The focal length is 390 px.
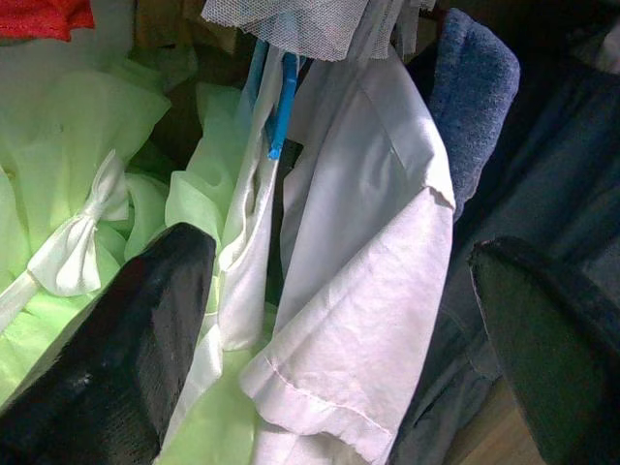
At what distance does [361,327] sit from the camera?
22.0 centimetres

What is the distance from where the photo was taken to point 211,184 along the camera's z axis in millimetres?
278

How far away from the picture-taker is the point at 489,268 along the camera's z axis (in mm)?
93

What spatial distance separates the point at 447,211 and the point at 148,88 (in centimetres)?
28.7

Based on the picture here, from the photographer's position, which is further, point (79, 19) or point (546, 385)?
point (79, 19)

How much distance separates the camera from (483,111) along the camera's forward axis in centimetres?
21.2

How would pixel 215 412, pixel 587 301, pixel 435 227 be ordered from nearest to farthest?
pixel 587 301, pixel 435 227, pixel 215 412

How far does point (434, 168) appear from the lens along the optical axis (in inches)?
7.99

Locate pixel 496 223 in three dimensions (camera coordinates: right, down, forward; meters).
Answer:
(0.175, -0.005, 0.370)

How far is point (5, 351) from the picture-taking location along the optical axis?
26.3 cm

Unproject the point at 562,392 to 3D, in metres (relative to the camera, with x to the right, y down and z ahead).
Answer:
(0.044, 0.028, 0.068)

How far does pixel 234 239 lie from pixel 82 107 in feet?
0.53

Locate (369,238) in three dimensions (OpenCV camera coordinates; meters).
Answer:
(0.033, 0.006, 0.225)

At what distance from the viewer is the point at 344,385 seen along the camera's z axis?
0.23 m

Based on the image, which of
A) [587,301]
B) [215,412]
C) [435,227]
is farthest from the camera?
[215,412]

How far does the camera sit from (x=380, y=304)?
218 mm

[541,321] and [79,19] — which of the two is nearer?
[541,321]

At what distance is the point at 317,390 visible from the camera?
223 millimetres

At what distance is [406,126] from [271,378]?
163mm

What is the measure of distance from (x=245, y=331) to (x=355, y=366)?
0.266 feet

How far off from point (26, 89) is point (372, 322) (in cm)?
27.5

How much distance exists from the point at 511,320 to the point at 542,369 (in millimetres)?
13

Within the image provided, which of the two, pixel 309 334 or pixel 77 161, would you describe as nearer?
pixel 309 334
